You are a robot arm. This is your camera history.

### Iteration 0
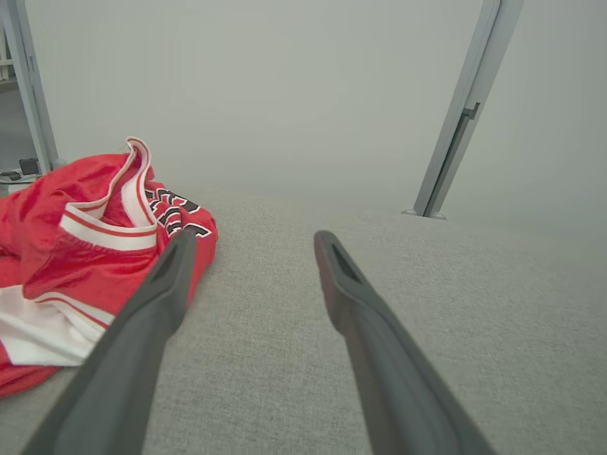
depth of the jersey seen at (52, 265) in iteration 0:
19.5 cm

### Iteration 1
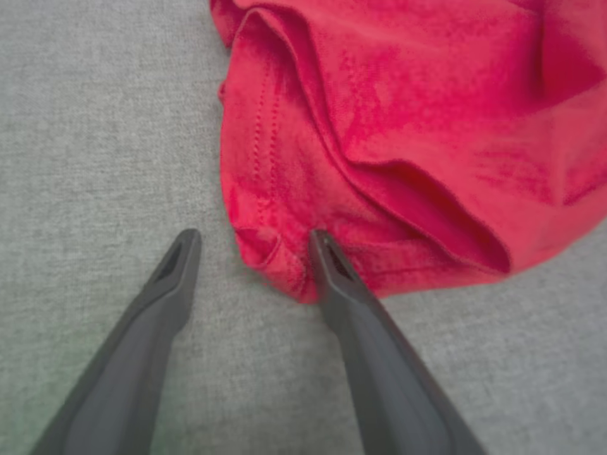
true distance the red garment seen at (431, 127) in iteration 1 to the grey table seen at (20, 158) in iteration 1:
14.0 cm
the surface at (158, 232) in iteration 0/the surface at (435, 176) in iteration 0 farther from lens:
the surface at (435, 176) in iteration 0
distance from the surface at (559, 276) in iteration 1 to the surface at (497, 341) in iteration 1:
3.6 cm
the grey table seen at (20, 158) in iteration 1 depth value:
8.8 cm
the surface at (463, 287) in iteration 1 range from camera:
10.5 cm
